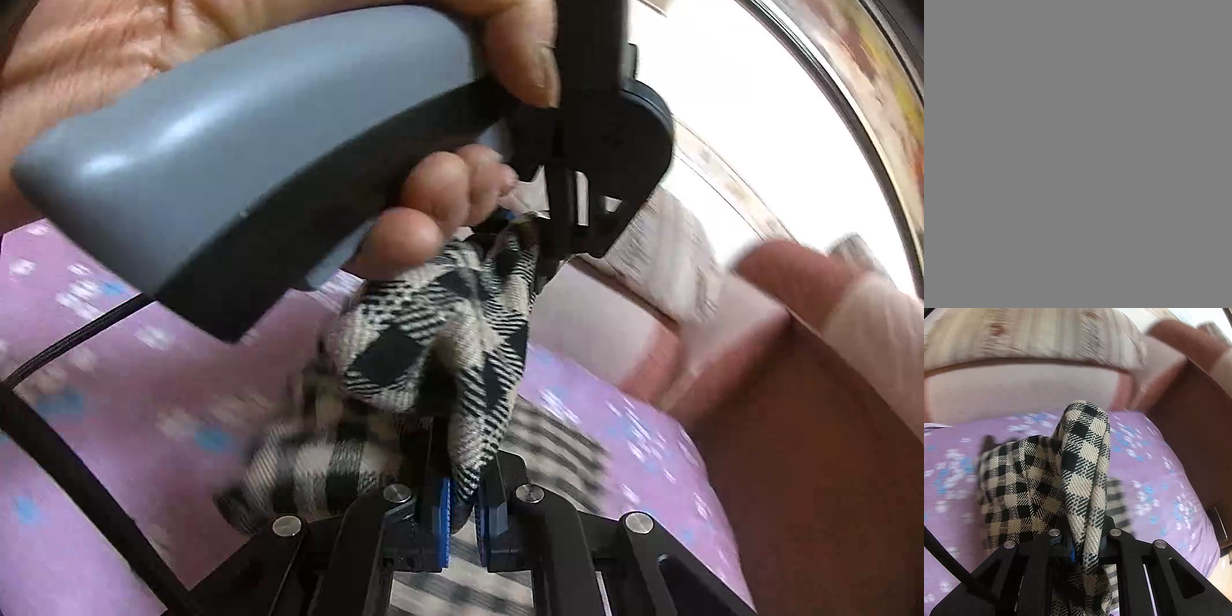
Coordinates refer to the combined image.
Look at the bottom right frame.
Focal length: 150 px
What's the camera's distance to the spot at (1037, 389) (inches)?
14.2 inches.
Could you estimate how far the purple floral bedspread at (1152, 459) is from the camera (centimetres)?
It's roughly 41.4 centimetres from the lens.
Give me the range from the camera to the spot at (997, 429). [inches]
Looks like 13.1 inches.
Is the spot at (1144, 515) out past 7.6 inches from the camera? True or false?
True
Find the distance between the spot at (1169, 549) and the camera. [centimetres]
I'd say 4.9 centimetres.
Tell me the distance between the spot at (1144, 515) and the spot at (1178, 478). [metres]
~0.228 metres
